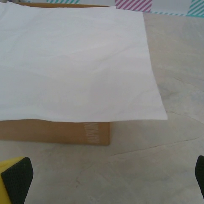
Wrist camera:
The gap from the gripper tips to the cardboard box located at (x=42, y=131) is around 9cm.
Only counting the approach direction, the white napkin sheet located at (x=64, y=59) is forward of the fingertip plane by 10cm.
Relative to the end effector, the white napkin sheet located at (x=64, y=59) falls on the left.
